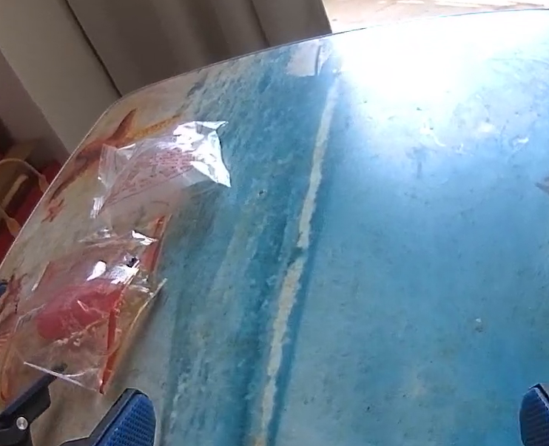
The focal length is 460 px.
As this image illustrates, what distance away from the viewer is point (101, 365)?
0.240 metres

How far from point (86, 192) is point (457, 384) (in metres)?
0.379

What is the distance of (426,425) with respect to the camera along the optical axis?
0.164m

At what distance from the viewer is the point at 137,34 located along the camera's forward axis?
1177 millimetres

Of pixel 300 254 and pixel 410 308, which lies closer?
pixel 410 308

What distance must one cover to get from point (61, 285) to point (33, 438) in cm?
10.3

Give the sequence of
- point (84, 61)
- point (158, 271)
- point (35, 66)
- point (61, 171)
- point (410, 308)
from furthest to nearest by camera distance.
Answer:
point (84, 61) → point (35, 66) → point (61, 171) → point (158, 271) → point (410, 308)

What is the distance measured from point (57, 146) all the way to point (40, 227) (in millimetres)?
860

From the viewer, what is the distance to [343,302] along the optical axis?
22.3 centimetres

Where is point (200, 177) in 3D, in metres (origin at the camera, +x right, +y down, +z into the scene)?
(-0.052, -0.032, 0.316)

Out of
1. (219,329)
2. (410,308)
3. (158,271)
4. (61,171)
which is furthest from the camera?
(61,171)

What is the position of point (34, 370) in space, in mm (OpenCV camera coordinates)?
(-171, 96, 275)

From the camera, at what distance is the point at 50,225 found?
0.411 m

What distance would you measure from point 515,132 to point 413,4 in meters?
1.668

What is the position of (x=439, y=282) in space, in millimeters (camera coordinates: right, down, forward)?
(79, 28, 210)

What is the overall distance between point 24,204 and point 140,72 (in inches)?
19.95

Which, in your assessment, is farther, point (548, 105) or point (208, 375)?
point (548, 105)

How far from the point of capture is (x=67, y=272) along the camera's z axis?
29.8 centimetres

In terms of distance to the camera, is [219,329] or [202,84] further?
[202,84]

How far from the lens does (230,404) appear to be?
0.207 m

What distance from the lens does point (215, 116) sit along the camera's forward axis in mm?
422

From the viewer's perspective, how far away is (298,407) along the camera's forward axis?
19.2 centimetres

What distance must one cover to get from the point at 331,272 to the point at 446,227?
0.218 ft
